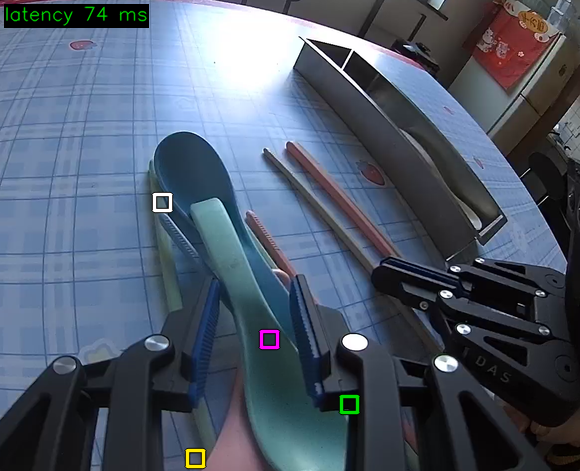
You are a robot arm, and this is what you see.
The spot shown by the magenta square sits 12.2 cm from the camera.
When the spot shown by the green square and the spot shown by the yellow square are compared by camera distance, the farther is the spot shown by the yellow square.
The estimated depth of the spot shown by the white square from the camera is 15.4 cm.
